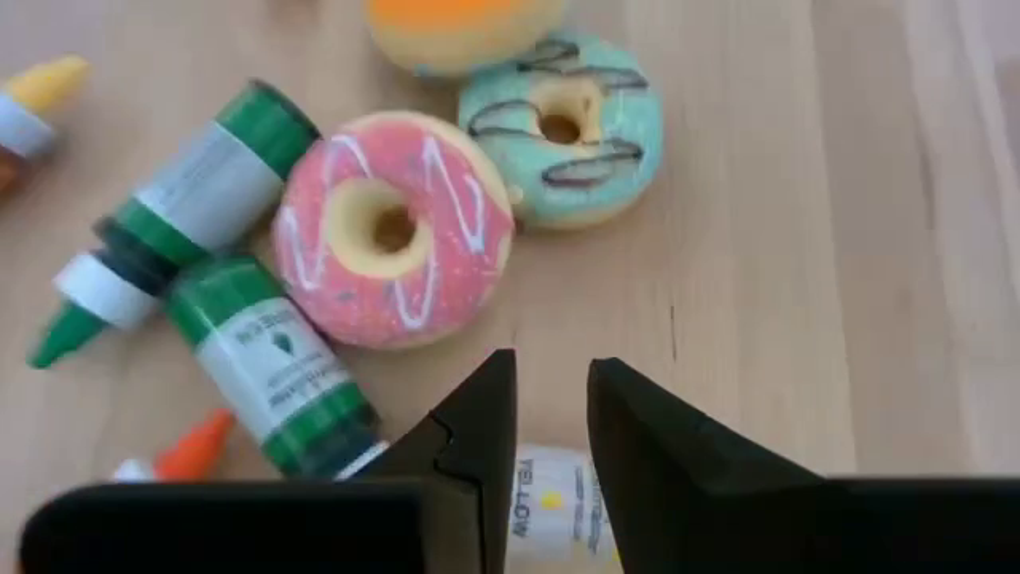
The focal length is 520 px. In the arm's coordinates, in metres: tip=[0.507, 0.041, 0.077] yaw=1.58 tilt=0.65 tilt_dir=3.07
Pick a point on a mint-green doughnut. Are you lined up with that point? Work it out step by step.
Mint-green doughnut: pixel (560, 129)
Going straight down, the gripper lands at: (520, 402)
Error right in the picture ≈ 0.015 m
Error up in the picture ≈ 0.108 m
Picture right, in the arm's axes = (cos(yaw), sin(yaw)) = (cos(1.58), sin(1.58)) = (-0.009, 1.000)
Picture up, in the arm's axes = (-sin(yaw), cos(yaw)) = (-1.000, -0.009)
Move = error right × picture right + error up × picture up = 0.015 × (-0.009, 1.000) + 0.108 × (-1.000, -0.009) = (-0.108, 0.014) m
Target = tip + move = (0.507, 0.041) + (-0.108, 0.014) = (0.399, 0.055) m
Length of the move = √((-0.108)² + 0.014²) = 0.109 m
Lined up (within 0.02 m)? 0.109 ≥ 0.02, so no
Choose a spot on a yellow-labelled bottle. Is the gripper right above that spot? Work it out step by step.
Yellow-labelled bottle: pixel (549, 488)
Going straight down, the gripper lands at: (520, 402)
Error right in the picture ≈ 0.007 m
Error up in the picture ≈ -0.028 m
Picture right, in the arm's axes = (cos(yaw), sin(yaw)) = (cos(1.58), sin(1.58)) = (-0.009, 1.000)
Picture up, in the arm's axes = (-sin(yaw), cos(yaw)) = (-1.000, -0.009)
Move = error right × picture right + error up × picture up = 0.007 × (-0.009, 1.000) + (-0.028) × (-1.000, -0.009) = (0.028, 0.007) m
Target = tip + move = (0.507, 0.041) + (0.028, 0.007) = (0.535, 0.048) m
Length of the move = √(0.028² + 0.007²) = 0.029 m
Lined up (within 0.02 m)? 0.029 ≥ 0.02, so no
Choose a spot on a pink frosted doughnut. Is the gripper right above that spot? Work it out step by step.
Pink frosted doughnut: pixel (392, 228)
Going straight down, the gripper lands at: (520, 402)
Error right in the picture ≈ -0.047 m
Error up in the picture ≈ 0.057 m
Picture right, in the arm's axes = (cos(yaw), sin(yaw)) = (cos(1.58), sin(1.58)) = (-0.009, 1.000)
Picture up, in the arm's axes = (-sin(yaw), cos(yaw)) = (-1.000, -0.009)
Move = error right × picture right + error up × picture up = -0.047 × (-0.009, 1.000) + 0.057 × (-1.000, -0.009) = (-0.057, -0.048) m
Target = tip + move = (0.507, 0.041) + (-0.057, -0.048) = (0.450, -0.007) m
Length of the move = √((-0.057)² + (-0.048)²) = 0.075 m
Lined up (within 0.02 m)? 0.075 ≥ 0.02, so no
